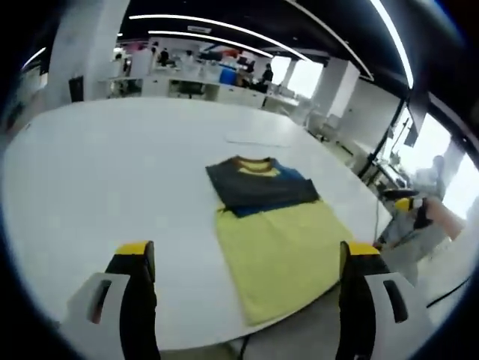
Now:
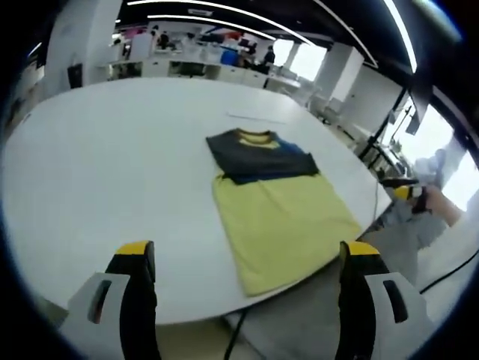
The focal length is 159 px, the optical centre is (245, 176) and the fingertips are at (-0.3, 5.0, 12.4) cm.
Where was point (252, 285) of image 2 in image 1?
[253, 313]
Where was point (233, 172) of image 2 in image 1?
[234, 205]
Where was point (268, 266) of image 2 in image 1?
[269, 296]
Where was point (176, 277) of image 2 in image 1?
[177, 302]
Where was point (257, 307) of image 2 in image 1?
[259, 336]
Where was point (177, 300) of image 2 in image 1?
[178, 323]
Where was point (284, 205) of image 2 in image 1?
[286, 234]
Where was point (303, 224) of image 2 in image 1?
[304, 253]
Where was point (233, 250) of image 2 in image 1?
[235, 281]
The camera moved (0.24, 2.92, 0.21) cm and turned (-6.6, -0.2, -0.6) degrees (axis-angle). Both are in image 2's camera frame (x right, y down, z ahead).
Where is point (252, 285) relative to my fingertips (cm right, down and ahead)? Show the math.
In image 1: (253, 313)
Lens distortion: too large to triangulate
Depth ≈ 20.2 cm
Right of the camera ≈ 0.9 cm
Down from the camera ≈ 16.6 cm
Offset = (right, down, depth) - fingertips = (0.9, 16.6, 20.2) - (-0.3, 5.0, 12.4) = (1.2, 11.6, 7.8) cm
If I closed now, would that point be between the fingertips? no
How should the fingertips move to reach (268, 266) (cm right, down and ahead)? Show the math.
In image 1: (269, 296)
Lens distortion: too large to triangulate
Depth ≈ 23.1 cm
Right of the camera ≈ 3.7 cm
Down from the camera ≈ 14.9 cm
Offset = (right, down, depth) - fingertips = (3.7, 14.9, 23.1) - (-0.3, 5.0, 12.4) = (4.0, 9.9, 10.7) cm
If I closed now, would that point be between the fingertips? no
